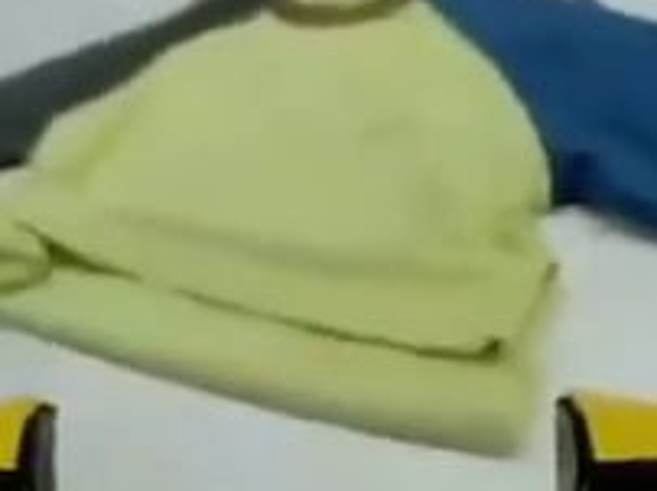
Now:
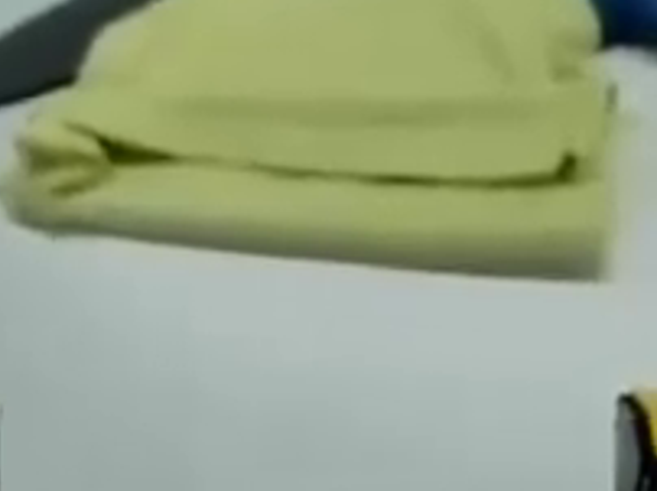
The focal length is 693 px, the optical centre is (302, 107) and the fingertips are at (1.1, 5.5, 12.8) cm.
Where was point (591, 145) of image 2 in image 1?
[520, 331]
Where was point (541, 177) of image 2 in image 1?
[469, 353]
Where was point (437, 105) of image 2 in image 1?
[372, 259]
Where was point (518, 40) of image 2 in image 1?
[465, 194]
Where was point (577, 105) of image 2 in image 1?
[511, 283]
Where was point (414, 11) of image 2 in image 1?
[364, 146]
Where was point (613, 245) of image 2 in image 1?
[533, 430]
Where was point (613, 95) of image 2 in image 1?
[552, 272]
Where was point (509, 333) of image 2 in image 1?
out of view
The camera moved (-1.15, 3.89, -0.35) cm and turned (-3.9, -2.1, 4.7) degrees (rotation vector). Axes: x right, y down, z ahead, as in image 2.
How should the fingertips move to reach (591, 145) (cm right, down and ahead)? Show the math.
In image 1: (520, 331)
Lens distortion: too large to triangulate
Depth by eye ~ 22.9 cm
Right of the camera ~ 10.2 cm
Down from the camera ~ 1.4 cm
Offset = (right, down, depth) - fingertips = (10.2, 1.4, 22.9) - (1.1, 5.5, 12.8) = (9.1, -4.1, 10.1) cm
Would the fingertips close on that exact spot? no
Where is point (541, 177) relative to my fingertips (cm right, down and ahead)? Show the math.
In image 1: (469, 353)
Lens distortion: too large to triangulate
Depth by eye ~ 23.0 cm
Right of the camera ~ 8.3 cm
Down from the camera ~ 2.4 cm
Offset = (right, down, depth) - fingertips = (8.3, 2.4, 23.0) - (1.1, 5.5, 12.8) = (7.2, -3.1, 10.2) cm
Would the fingertips close on that exact spot? no
